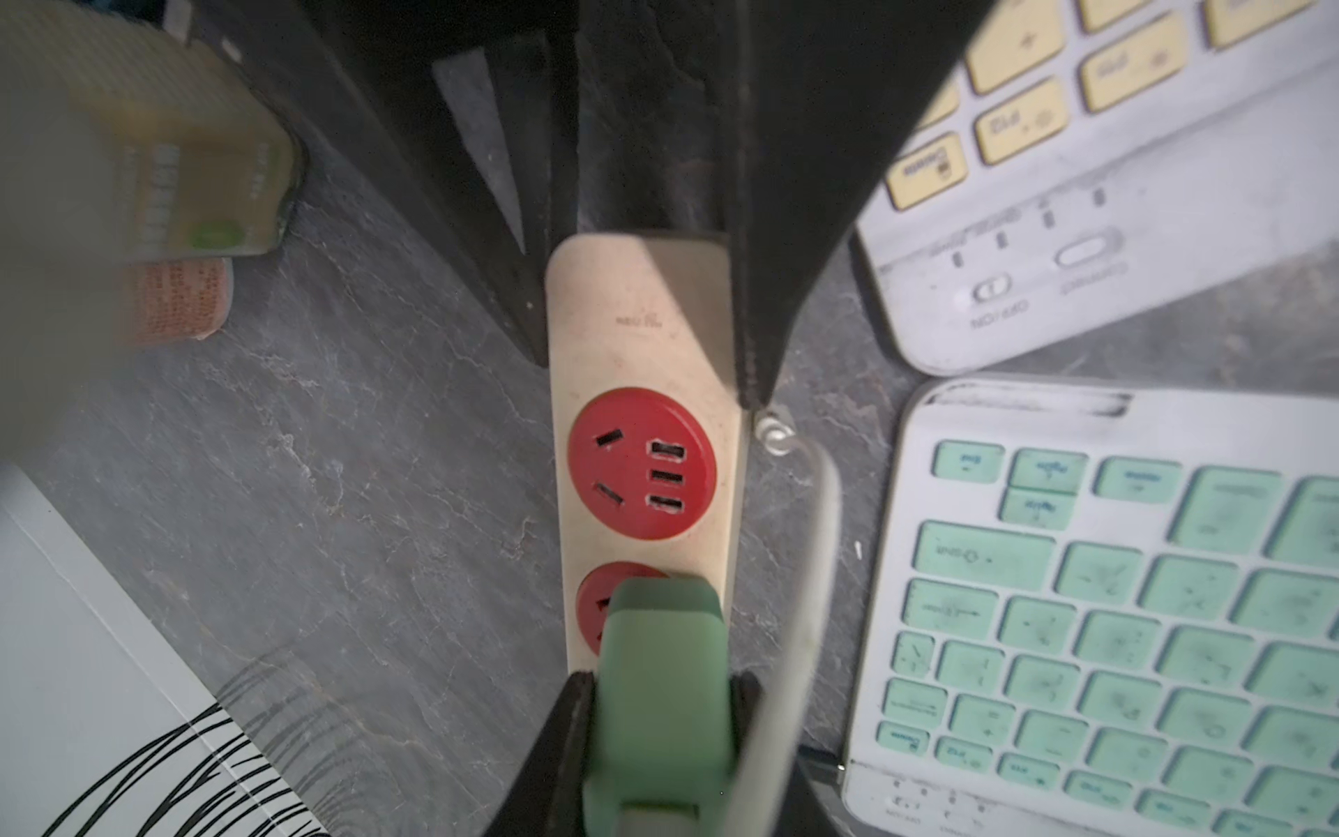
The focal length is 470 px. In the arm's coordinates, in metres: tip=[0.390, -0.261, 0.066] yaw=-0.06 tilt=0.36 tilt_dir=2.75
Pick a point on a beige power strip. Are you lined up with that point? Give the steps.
Beige power strip: pixel (639, 294)
Where the gripper would land: (665, 687)
Gap right in the picture ≈ -0.013 m
Gap up in the picture ≈ 0.070 m
Picture right, in the arm's axes = (cos(yaw), sin(yaw)) = (cos(-0.06), sin(-0.06)) = (0.998, -0.060)
Picture up, in the arm's axes = (-sin(yaw), cos(yaw)) = (0.060, 0.998)
Move = gap right × picture right + gap up × picture up = -0.013 × (0.998, -0.060) + 0.070 × (0.060, 0.998) = (-0.009, 0.071) m
Goal = tip + move = (0.390, -0.261) + (-0.009, 0.071) = (0.381, -0.190) m
Distance to move = √((-0.009)² + 0.071²) = 0.072 m
Lined up (within 0.02 m)? 0.072 ≥ 0.02, so no
